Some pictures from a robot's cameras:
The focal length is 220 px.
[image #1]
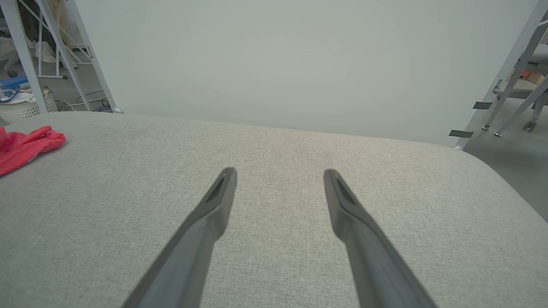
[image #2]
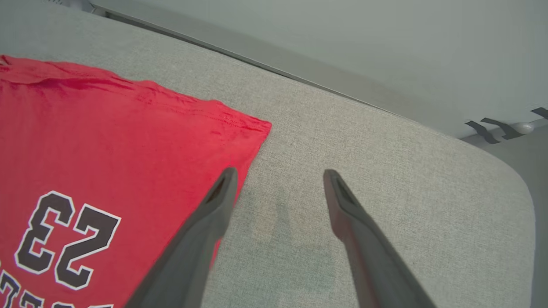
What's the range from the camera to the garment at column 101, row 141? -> About 0.235 m
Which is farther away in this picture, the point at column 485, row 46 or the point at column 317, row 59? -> The point at column 317, row 59
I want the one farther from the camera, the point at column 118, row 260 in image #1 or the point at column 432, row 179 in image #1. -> The point at column 432, row 179 in image #1
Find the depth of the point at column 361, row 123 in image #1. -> About 0.670 m
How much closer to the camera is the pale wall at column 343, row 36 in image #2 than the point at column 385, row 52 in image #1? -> 0.138 m
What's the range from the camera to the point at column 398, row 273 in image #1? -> About 0.058 m
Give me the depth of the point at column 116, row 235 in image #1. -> About 0.237 m
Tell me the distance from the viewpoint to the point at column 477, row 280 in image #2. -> About 0.248 m
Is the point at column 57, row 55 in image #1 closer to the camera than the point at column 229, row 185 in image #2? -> No
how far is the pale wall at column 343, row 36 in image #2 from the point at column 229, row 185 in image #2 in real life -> About 0.422 m
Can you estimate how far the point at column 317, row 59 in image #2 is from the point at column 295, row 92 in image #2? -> About 0.251 m
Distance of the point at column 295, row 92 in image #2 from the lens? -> About 0.289 m
